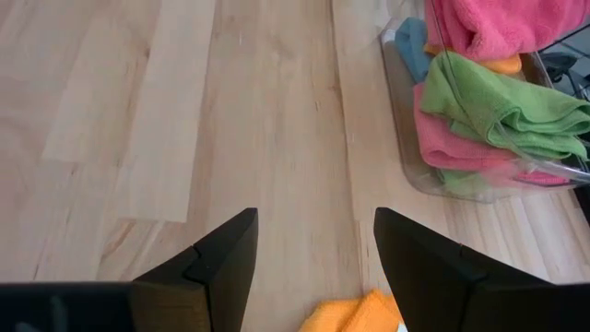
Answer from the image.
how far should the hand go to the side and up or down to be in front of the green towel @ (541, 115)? Right 228mm and up 3mm
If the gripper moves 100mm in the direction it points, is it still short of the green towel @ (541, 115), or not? Yes
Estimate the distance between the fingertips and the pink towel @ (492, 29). 293mm
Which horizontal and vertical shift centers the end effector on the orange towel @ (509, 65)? Right 214mm and up 47mm
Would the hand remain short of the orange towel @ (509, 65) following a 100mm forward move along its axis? Yes
